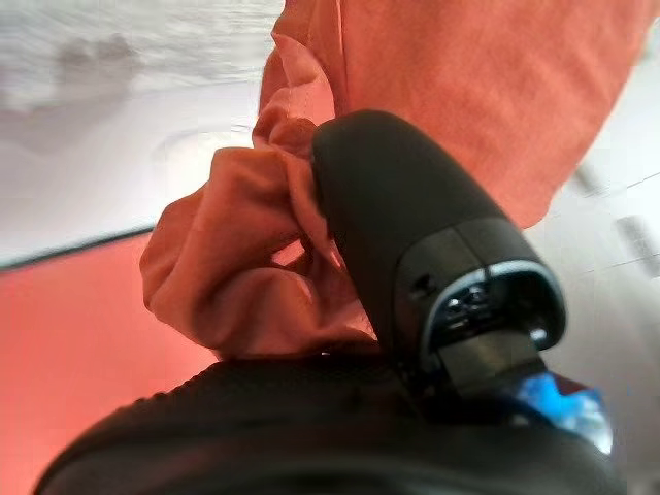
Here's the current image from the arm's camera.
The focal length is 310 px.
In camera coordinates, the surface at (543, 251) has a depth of 110.0 centimetres.
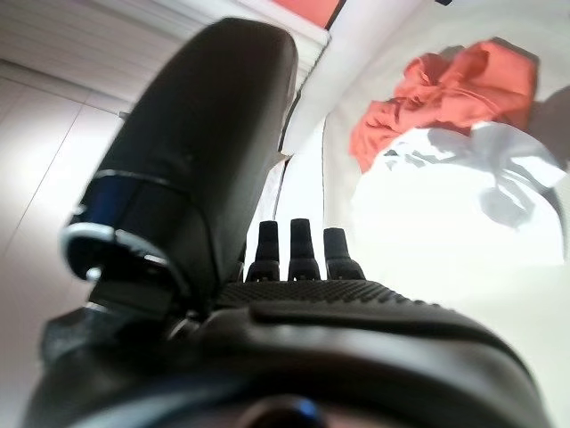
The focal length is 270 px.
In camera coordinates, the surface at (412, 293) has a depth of 38.1 centimetres.
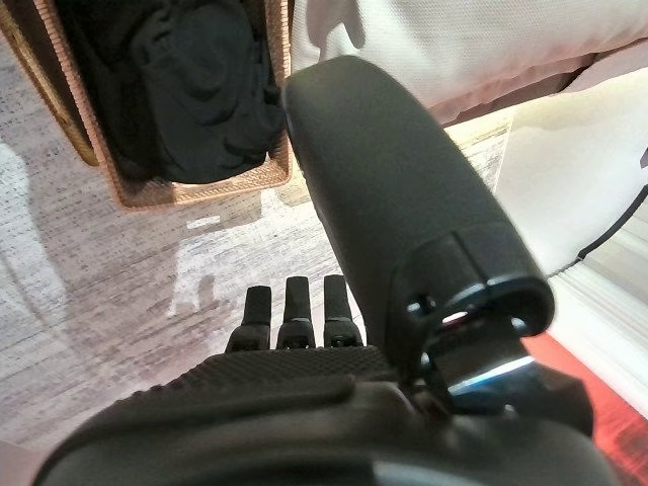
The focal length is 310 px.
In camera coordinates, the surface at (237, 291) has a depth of 89.2 centimetres.
